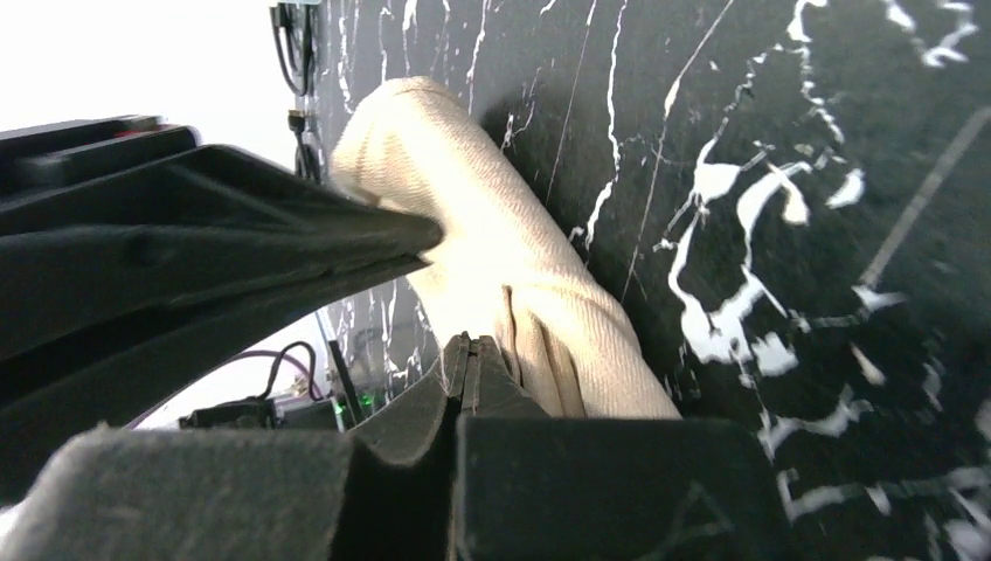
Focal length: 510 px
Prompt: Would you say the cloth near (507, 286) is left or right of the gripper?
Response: Right for the cloth near (507, 286).

